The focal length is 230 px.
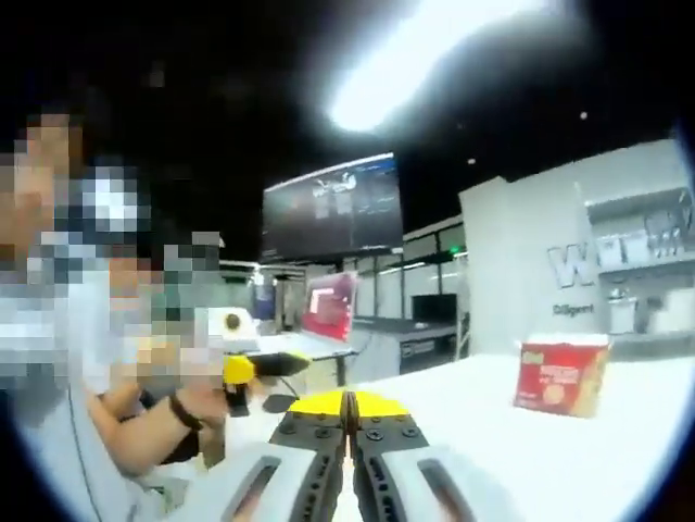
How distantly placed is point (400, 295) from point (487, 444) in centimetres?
445.8

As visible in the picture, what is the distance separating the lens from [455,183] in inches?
99.58

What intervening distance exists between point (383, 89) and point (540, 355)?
1.843 meters

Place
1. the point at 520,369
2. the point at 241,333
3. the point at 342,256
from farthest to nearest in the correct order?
the point at 342,256 > the point at 520,369 > the point at 241,333

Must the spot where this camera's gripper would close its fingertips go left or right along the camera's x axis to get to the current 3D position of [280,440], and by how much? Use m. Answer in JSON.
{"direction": "left", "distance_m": 0.033}

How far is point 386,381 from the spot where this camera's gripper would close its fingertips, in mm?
689

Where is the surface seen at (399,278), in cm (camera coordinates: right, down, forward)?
(103.9, -6.3, 473.7)

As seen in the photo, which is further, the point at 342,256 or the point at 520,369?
the point at 342,256

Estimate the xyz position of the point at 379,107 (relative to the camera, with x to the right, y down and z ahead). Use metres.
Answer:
(0.241, -1.398, 1.437)

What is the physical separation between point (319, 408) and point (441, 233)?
4191mm

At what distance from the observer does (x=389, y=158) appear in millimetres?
677

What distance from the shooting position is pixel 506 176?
2.139 metres

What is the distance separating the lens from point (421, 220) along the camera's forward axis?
3699mm

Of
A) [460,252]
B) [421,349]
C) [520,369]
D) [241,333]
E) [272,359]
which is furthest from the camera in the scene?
[460,252]

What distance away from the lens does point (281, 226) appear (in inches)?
34.48

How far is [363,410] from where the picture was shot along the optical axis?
83 millimetres

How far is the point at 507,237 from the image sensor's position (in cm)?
211.6

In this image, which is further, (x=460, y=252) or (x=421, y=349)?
(x=460, y=252)

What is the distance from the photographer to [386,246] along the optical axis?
2.218 ft

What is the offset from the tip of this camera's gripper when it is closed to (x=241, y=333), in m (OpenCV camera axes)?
(-0.158, 0.014, 0.156)

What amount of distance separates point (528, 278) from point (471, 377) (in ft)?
6.918

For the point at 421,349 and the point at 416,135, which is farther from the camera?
the point at 421,349

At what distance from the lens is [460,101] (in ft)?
4.321

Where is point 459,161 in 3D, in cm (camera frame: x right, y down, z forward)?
(123.8, -135.0, 210.5)

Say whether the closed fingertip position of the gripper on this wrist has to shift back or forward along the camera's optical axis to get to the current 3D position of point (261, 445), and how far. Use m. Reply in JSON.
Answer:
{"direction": "back", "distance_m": 0.073}

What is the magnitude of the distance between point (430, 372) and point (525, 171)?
270.5 cm

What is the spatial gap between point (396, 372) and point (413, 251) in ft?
9.279
